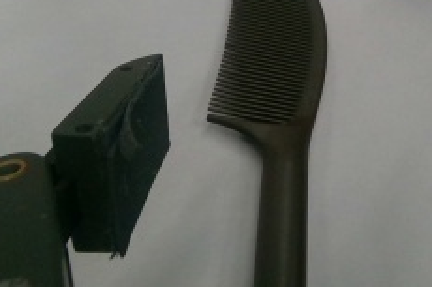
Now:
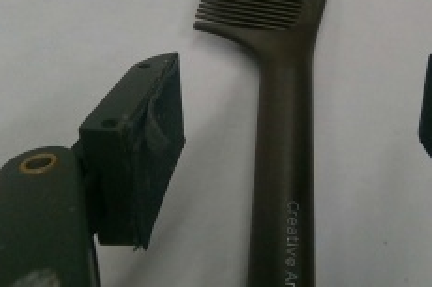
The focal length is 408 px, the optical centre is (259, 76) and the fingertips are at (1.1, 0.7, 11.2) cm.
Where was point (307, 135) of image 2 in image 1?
[302, 225]
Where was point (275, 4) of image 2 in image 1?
[277, 98]
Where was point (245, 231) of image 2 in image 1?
out of view
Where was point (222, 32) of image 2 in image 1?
[231, 125]
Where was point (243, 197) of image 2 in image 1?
[244, 277]
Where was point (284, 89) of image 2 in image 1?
[284, 181]
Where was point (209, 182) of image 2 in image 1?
[214, 262]
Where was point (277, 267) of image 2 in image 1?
out of view
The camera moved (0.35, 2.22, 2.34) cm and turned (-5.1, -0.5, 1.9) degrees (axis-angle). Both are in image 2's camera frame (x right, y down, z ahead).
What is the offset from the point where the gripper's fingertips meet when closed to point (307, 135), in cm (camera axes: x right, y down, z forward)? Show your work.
Match in image 1: (302, 225)
Lens distortion: small
Corrected for the turn = (302, 225) rotated by (5.1, 0.5, -1.9) degrees = (309, 184)
Disparity in y = 184 - 135 = 49 px
Pixels from centre = 184 - 76 = 108 px
Depth = (focal length · move down - pixels from centre · move ahead) / disparity = (408 · 2.22 - 108 · 2.34) / 49 = (905.76 - 252.72) / 49 = 653.04 / 49 = 13.3 cm
Right of the camera = (x - centre x) · depth / focal length = (307 - 259) · 13.3 / 408 = 1.6 cm
Down from the camera = (y - centre y) · depth / focal length = (135 - 76) · 13.3 / 408 = 1.9 cm
Offset = (right, down, depth) - fingertips = (1.6, 1.9, 13.3) - (1.1, 0.7, 11.2) = (0.5, 1.2, 2.1) cm
Between the fingers? no
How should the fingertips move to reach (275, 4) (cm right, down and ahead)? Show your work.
Match in image 1: (277, 98)
Lens distortion: small
Corrected for the turn = (277, 98) rotated by (5.1, 0.5, -1.9) degrees = (281, 61)
Disparity in y = 61 - 4 = 57 px
Pixels from centre = 61 - 76 = -15 px
Depth = (focal length · move down - pixels from centre · move ahead) / disparity = (408 · 2.22 - (-15) · 2.34) / 57 = (905.76 - (-35.1)) / 57 = 940.86 / 57 = 16.5 cm
Right of the camera = (x - centre x) · depth / focal length = (275 - 259) · 16.5 / 408 = 0.6 cm
Down from the camera = (y - centre y) · depth / focal length = (4 - 76) · 16.5 / 408 = -2.9 cm
Offset = (right, down, depth) - fingertips = (0.6, -2.9, 16.5) - (1.1, 0.7, 11.2) = (-0.5, -3.6, 5.3) cm
Between the fingers? no
